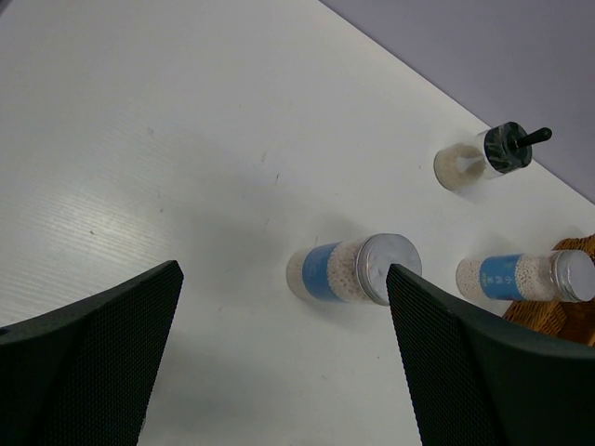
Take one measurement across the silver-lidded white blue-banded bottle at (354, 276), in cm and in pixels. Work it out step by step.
Real size: about 5.3 cm
Edge pixels: (348, 242), (360, 303)
Size in pixels = sqrt((360 - 348)^2 + (303 - 242)^2) = 62 px
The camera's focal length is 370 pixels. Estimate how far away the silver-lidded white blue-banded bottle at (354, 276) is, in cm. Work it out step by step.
Distance = focal length * real size / size in pixels = 370 * 5.3 / 62 = 31.6 cm
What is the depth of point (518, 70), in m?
0.505
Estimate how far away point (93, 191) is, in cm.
33.3
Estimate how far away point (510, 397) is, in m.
0.064
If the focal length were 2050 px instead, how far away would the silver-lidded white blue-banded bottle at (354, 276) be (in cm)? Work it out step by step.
Distance = focal length * real size / size in pixels = 2050 * 5.3 / 62 = 175.2 cm
